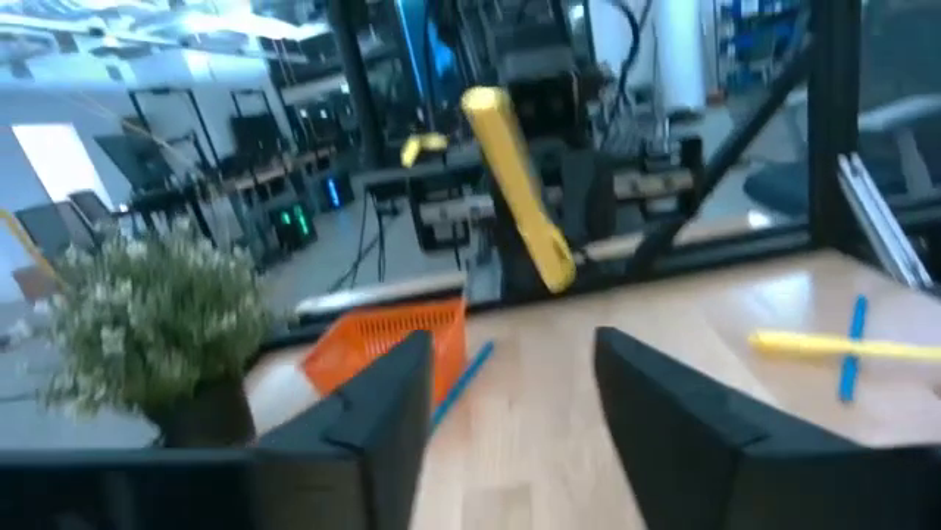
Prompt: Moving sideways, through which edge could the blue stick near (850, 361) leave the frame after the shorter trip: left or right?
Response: right

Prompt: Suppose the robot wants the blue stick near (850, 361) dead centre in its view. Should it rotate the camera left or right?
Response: right

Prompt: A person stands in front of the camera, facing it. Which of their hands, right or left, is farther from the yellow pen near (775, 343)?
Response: right

